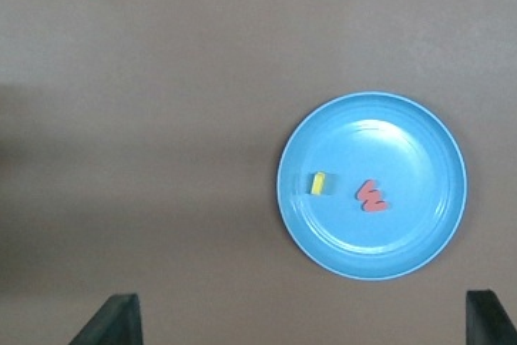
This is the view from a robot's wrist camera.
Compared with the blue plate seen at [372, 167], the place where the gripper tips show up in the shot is lower.
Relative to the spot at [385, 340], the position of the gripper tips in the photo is higher.
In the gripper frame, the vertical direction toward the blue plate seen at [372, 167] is down.
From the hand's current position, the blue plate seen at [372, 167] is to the right.
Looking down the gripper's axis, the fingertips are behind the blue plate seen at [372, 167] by 42.4 cm.
